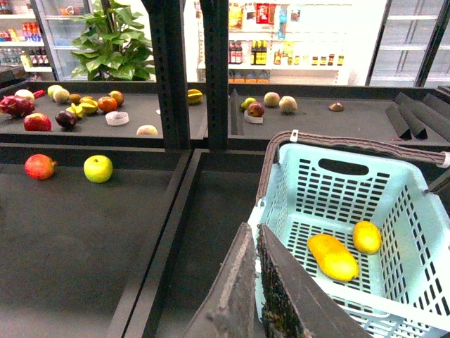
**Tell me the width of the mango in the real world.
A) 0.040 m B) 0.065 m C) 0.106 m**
B)

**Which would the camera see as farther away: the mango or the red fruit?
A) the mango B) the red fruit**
B)

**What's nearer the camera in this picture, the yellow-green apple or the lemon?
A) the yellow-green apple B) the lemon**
B)

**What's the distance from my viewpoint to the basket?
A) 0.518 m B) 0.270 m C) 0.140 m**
A)

